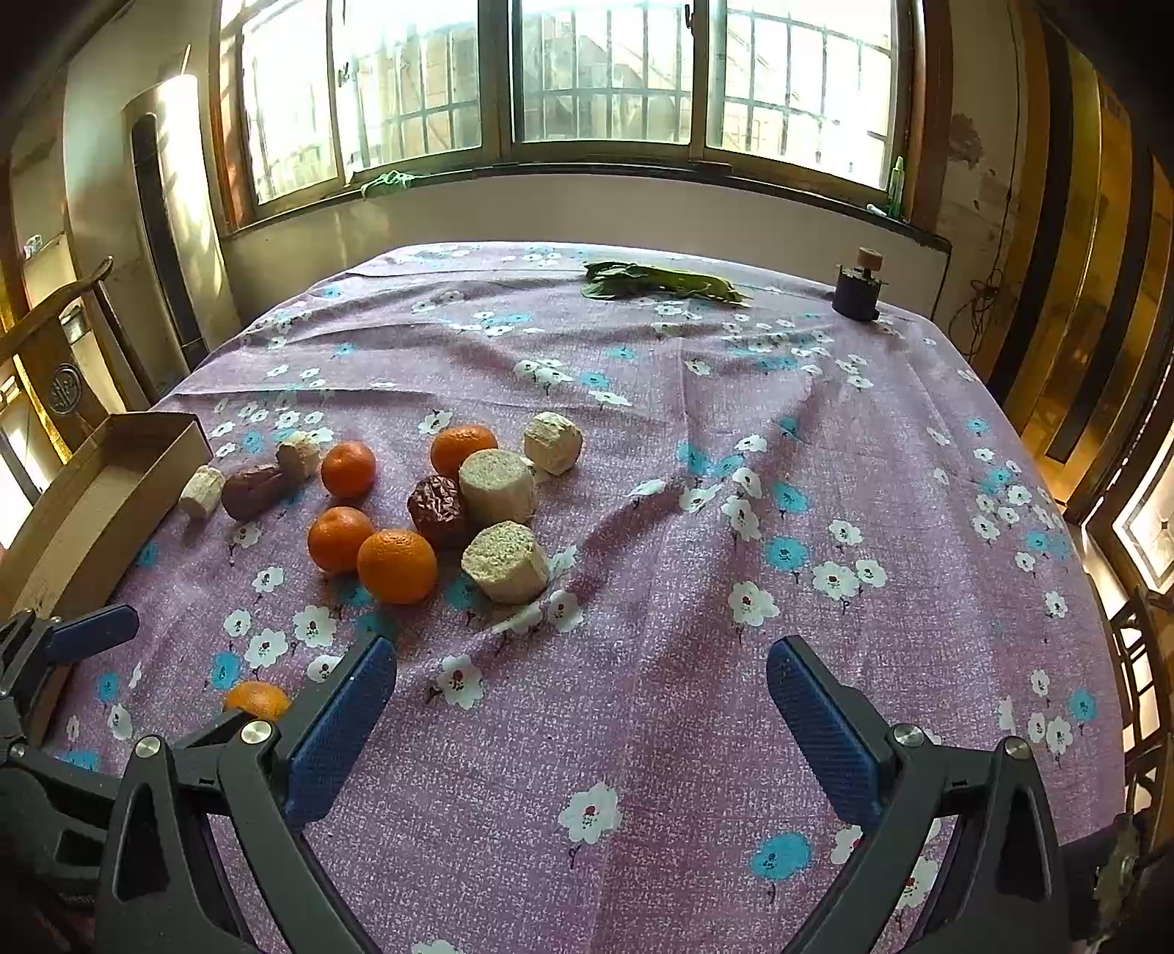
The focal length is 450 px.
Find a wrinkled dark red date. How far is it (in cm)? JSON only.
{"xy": [434, 505], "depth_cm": 19.9}
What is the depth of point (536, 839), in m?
0.122
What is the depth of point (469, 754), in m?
0.145
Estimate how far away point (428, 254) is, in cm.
62.3
